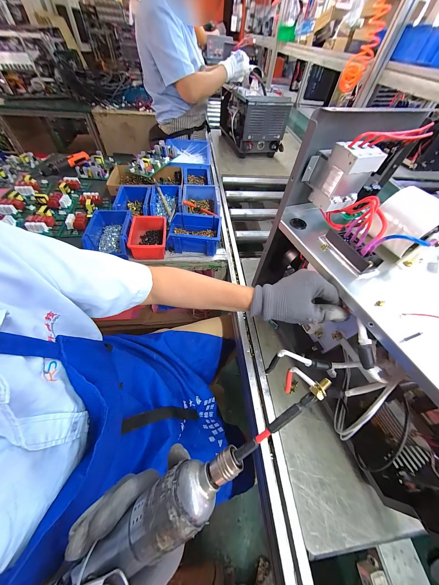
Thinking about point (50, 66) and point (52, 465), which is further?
point (50, 66)

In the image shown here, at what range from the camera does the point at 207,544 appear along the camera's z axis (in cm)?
75.6

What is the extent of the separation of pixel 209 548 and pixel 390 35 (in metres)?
2.045

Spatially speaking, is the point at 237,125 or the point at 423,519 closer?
the point at 423,519

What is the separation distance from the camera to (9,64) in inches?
51.39

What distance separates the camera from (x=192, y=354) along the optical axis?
52.6cm

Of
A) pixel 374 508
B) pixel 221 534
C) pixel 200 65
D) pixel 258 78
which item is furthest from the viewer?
pixel 258 78

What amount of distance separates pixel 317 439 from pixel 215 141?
1.529 meters

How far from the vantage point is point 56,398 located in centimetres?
20.0

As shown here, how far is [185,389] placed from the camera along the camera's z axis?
495mm

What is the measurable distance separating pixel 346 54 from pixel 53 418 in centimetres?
173.2

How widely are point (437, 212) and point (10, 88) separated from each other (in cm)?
254.4

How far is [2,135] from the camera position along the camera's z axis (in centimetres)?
165.6

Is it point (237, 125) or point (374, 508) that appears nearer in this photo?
point (374, 508)

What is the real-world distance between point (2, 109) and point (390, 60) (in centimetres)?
228.8

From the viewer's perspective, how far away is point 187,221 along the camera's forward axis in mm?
588

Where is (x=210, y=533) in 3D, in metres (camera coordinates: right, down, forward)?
(-0.038, 0.973, 0.767)

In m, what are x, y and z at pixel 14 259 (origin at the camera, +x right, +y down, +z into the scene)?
(-0.190, -0.030, 0.175)

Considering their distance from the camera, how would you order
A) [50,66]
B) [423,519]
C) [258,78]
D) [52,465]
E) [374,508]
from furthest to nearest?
[50,66] → [258,78] → [374,508] → [423,519] → [52,465]

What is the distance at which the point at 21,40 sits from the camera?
1.269 metres

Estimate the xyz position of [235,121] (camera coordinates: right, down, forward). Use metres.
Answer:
(0.092, -0.989, 1.099)

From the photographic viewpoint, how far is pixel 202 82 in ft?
2.717

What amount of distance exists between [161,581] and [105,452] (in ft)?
0.661
